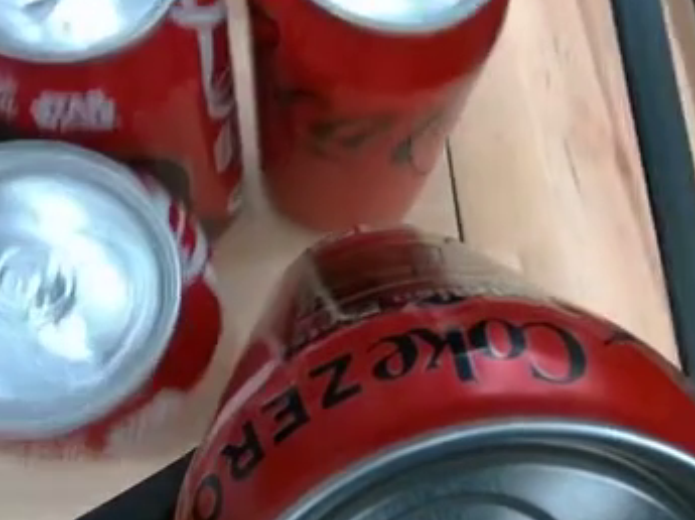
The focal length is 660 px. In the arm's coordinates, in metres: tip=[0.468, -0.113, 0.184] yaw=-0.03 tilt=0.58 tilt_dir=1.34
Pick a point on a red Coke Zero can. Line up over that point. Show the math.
Red Coke Zero can: pixel (460, 494)
Spot straight below the gripper: (439, 466)
Error right in the image ≈ -0.009 m, after correcting for the viewing angle (in raw pixels, the point is right of the landing spot)
Error up in the image ≈ -0.004 m
Image right, in the arm's axes = (cos(yaw), sin(yaw)) = (cos(-0.03), sin(-0.03)) = (1.000, -0.030)
Image up, in the arm's axes = (-sin(yaw), cos(yaw)) = (0.030, 1.000)
Move = error right · image right + error up · image up = -0.009 · (1.000, -0.030) + (-0.004) · (0.030, 1.000) = (-0.009, -0.004) m
Target = tip + move = (0.468, -0.113) + (-0.009, -0.004) = (0.459, -0.117) m
Length of the move = √((-0.009)² + (-0.004)²) = 0.010 m
Lined up before moving (within 0.02 m)? 0.010 < 0.02, so yes
